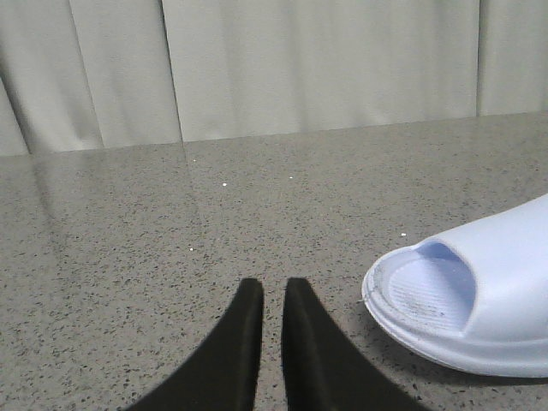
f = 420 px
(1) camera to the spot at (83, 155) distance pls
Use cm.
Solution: 61.9 centimetres
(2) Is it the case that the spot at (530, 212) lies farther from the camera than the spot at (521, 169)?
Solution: no
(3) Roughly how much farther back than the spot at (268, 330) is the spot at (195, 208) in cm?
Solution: 16.8 centimetres
